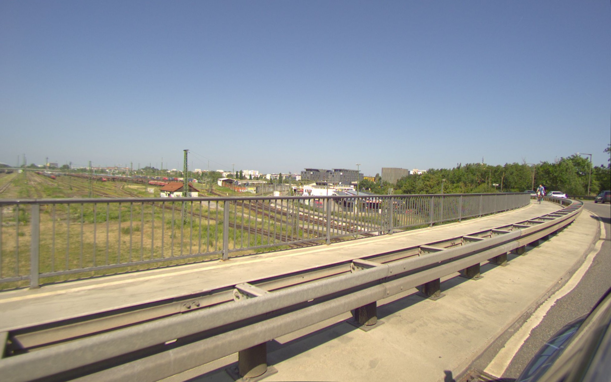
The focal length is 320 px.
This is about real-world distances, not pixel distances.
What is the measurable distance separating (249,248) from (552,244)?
37.8 metres

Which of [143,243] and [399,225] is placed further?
[143,243]

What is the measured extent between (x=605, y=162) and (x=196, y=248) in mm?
66886

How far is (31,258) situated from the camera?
35168 millimetres

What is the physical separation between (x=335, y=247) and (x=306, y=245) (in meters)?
4.48

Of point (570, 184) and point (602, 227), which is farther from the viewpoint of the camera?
point (570, 184)

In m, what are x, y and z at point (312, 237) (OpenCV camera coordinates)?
(1.82, 8.27, 53.98)

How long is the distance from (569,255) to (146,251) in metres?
41.8

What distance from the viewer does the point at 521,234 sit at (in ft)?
17.9

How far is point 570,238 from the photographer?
8771 mm

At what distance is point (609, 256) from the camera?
7.01m

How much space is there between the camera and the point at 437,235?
8284mm

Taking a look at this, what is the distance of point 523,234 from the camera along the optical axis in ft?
18.4

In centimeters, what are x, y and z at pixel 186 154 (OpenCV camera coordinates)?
(-2174, -592, 5957)

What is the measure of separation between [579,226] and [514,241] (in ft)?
29.9

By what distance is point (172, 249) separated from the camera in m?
41.4

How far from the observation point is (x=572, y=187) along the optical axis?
238 feet

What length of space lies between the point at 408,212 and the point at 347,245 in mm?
41847

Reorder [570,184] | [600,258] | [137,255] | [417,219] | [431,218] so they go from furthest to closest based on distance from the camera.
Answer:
[570,184] → [137,255] → [431,218] → [417,219] → [600,258]

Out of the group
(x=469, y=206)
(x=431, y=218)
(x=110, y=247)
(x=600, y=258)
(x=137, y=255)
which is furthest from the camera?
(x=110, y=247)

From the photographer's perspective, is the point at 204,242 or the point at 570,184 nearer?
the point at 204,242

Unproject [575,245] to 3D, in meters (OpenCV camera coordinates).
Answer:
(6.82, 1.39, 7.87)

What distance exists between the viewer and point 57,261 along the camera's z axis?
34.3 meters
